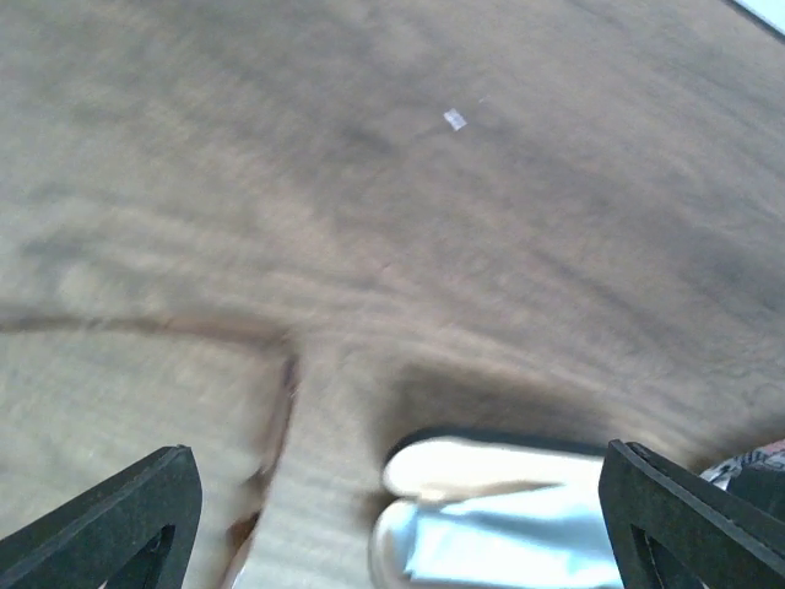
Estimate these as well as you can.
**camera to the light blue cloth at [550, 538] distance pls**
28 cm

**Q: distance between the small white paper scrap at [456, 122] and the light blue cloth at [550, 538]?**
26 cm

